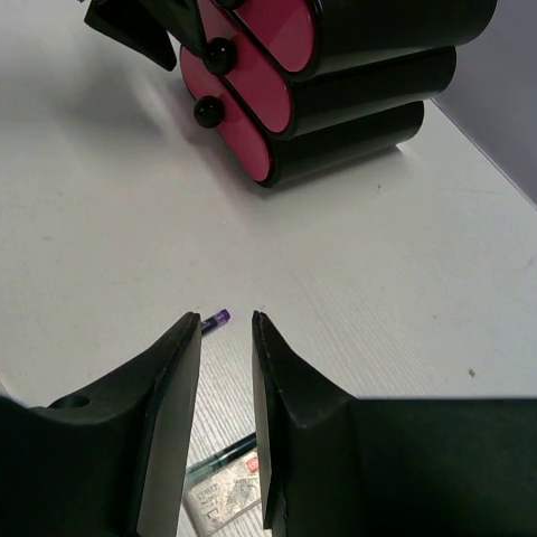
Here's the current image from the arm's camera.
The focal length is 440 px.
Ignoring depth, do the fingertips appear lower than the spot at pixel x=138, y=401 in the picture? no
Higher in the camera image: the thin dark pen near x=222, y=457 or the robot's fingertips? the robot's fingertips
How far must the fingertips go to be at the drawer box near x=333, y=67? roughly 25 cm
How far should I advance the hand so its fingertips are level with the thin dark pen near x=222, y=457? roughly 1 cm
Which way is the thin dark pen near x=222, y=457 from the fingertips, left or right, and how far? left: 1 cm
